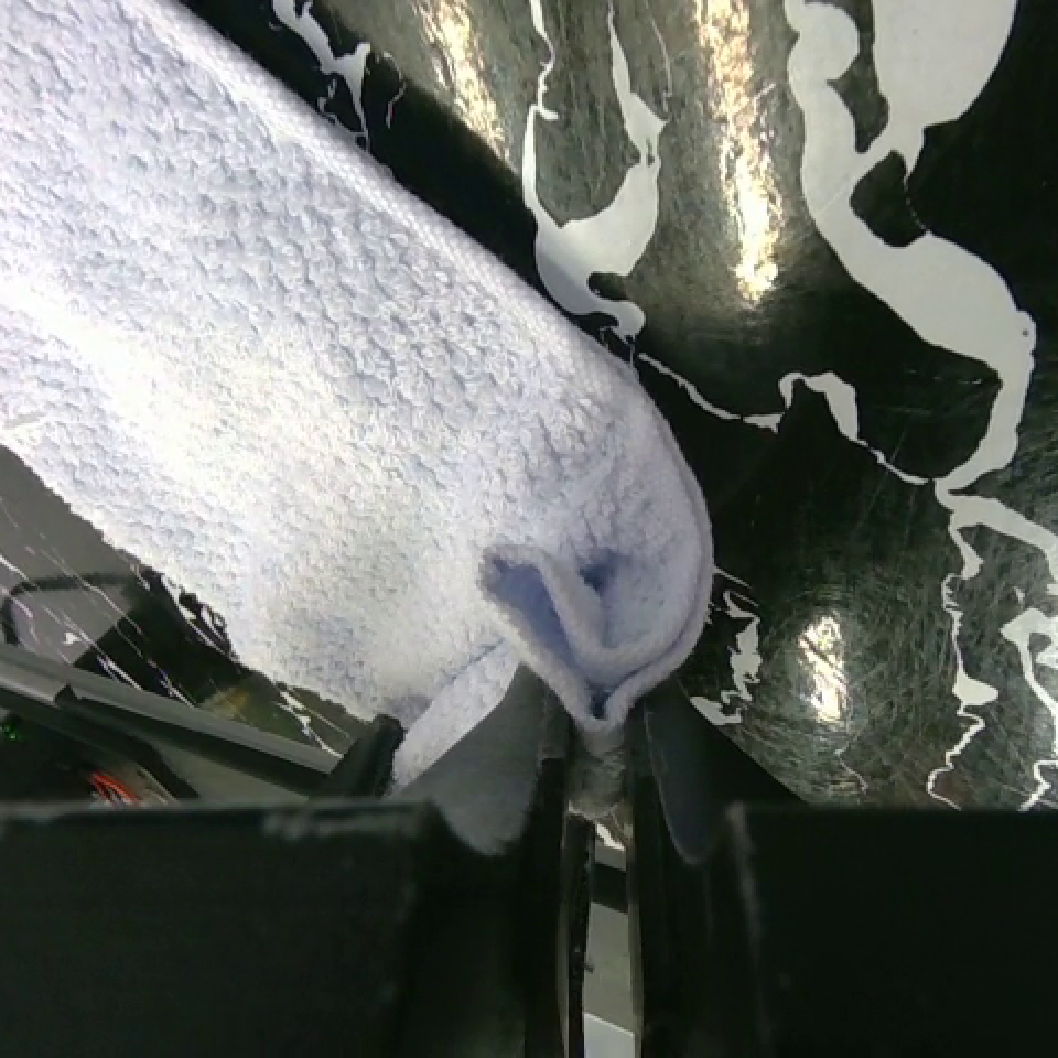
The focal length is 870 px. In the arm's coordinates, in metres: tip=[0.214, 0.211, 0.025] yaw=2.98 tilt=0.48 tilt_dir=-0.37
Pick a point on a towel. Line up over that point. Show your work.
Towel: pixel (296, 395)
Spot straight below the gripper: (644, 583)
Offset right in the picture ≈ -0.053 m
Offset up in the picture ≈ 0.038 m
Picture right, in the arm's axes = (cos(yaw), sin(yaw)) = (cos(2.98), sin(2.98)) = (-0.987, 0.161)
Picture up, in the arm's axes = (-sin(yaw), cos(yaw)) = (-0.161, -0.987)
Move = offset right * picture right + offset up * picture up = -0.053 * (-0.987, 0.161) + 0.038 * (-0.161, -0.987) = (0.046, -0.046) m
Target = tip + move = (0.214, 0.211) + (0.046, -0.046) = (0.260, 0.165) m
Length of the move = sqrt(0.046^2 + (-0.046)^2) = 0.065 m
Lined up before moving (within 0.02 m)? 0.065 >= 0.02, so no
